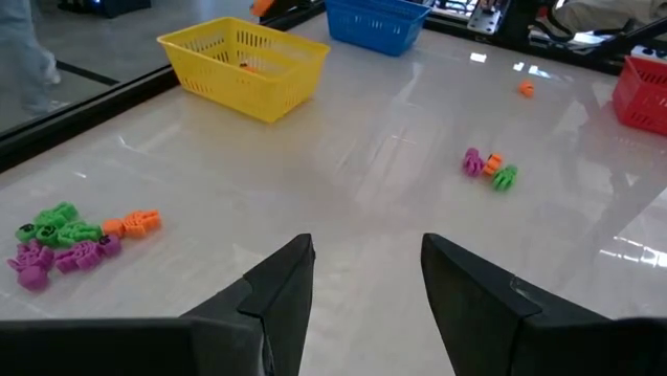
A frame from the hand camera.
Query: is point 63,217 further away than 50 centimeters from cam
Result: No.
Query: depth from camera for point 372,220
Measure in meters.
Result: 0.281 meters.
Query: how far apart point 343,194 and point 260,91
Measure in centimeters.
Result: 13.6 centimeters.
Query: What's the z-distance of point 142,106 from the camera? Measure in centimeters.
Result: 36.4 centimeters.
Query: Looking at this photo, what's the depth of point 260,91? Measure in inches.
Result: 13.3 inches.
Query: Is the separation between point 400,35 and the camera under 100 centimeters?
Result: Yes.
